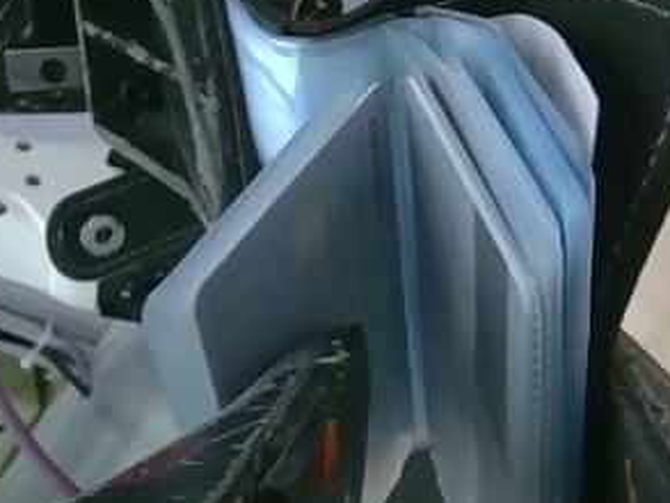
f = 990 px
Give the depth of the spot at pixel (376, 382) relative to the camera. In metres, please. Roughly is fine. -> approx. 0.15 m
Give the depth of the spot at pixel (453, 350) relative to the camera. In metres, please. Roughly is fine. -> approx. 0.14 m
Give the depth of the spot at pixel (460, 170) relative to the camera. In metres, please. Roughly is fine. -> approx. 0.12 m
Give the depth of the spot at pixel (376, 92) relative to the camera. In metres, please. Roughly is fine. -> approx. 0.15 m
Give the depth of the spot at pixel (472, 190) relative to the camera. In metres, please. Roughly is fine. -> approx. 0.12 m
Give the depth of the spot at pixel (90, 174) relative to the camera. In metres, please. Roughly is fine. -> approx. 0.47 m
